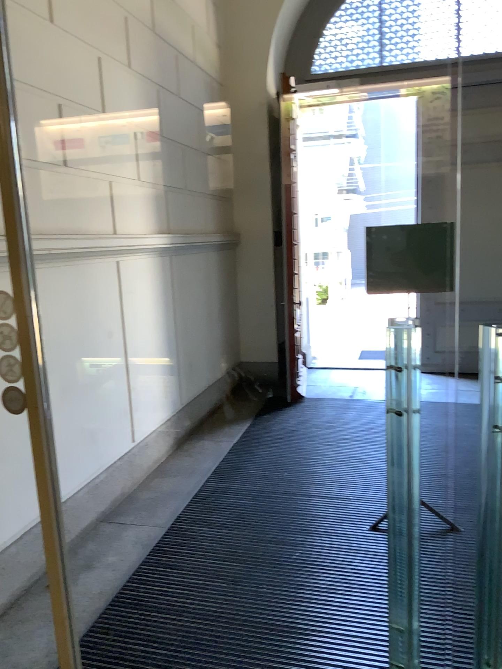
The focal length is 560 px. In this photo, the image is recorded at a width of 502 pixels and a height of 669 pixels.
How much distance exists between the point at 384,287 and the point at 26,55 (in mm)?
2366

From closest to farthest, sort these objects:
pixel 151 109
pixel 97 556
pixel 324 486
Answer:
pixel 97 556, pixel 324 486, pixel 151 109

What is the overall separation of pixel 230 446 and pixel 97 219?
2234 mm

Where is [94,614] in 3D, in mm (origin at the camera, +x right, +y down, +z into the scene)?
(-729, 1343, 2600)

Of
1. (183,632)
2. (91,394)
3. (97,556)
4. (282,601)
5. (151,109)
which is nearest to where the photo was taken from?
(183,632)

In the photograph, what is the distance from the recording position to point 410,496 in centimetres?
161

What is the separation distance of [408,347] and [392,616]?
5.09 ft

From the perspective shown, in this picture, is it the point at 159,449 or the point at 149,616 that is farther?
the point at 159,449

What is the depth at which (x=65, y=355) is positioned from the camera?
129 inches

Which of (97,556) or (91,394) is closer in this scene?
(97,556)

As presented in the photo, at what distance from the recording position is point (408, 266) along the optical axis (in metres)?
3.33

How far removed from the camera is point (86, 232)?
353cm

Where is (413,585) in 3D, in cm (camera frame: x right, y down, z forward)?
(68, 107, 231)

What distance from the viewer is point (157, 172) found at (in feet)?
14.5

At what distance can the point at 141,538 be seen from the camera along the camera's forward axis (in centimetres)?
334

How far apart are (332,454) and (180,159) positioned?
2.82 meters

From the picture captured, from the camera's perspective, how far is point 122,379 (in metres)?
3.99

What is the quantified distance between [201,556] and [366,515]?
1085 millimetres

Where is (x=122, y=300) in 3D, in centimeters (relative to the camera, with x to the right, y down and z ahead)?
(-90, -19, 395)

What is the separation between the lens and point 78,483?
3.51 m

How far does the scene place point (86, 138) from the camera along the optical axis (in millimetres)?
3500

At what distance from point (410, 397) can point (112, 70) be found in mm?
3326

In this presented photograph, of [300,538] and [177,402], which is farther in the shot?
[177,402]
